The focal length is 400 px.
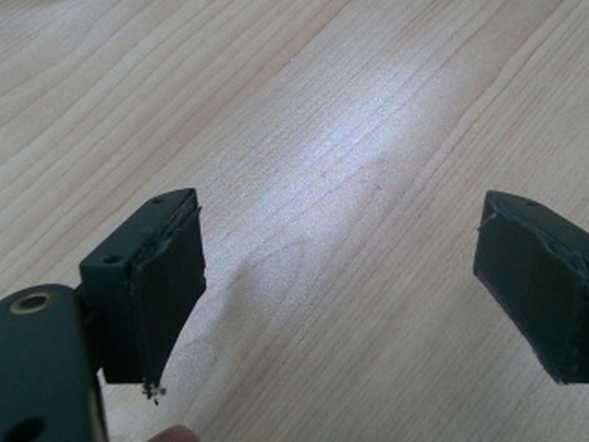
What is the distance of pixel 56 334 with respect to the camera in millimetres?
64

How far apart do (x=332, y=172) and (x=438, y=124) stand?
4.4cm

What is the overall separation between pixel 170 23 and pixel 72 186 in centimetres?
7.7

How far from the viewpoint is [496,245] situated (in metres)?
0.095

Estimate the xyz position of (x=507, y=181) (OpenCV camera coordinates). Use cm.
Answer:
(7.4, -1.4, 13.5)

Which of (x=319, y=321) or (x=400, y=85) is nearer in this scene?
(x=319, y=321)

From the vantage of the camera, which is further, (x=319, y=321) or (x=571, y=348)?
(x=319, y=321)

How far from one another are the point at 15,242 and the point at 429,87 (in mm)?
156

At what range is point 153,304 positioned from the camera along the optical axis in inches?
3.17

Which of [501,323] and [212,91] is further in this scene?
[212,91]

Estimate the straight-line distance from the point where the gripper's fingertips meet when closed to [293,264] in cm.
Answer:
3.1

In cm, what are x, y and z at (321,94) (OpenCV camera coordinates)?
(1.0, -4.7, 15.0)

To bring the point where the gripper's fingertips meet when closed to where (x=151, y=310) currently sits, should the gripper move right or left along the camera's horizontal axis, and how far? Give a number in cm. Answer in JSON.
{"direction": "left", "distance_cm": 3.8}

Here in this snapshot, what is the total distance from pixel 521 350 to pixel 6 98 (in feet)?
0.662

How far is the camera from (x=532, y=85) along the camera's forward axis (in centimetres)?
14.7

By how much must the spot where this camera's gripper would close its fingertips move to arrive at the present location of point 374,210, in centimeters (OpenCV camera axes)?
(1.7, 0.1, 2.7)

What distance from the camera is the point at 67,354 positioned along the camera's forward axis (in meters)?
0.060

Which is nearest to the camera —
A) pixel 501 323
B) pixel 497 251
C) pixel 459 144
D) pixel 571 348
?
pixel 571 348

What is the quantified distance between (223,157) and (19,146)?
0.246 feet

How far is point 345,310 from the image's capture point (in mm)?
124

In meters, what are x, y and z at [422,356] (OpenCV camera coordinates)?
(0.039, 0.041, 0.118)

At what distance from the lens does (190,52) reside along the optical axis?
0.524 ft

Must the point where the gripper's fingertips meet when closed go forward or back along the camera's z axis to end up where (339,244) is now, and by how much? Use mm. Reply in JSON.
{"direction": "forward", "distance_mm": 23}

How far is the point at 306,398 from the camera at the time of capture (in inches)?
4.58

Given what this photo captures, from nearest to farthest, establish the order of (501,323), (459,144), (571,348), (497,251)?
(571,348), (497,251), (501,323), (459,144)

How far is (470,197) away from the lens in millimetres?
134

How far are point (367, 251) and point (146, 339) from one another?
0.075 metres
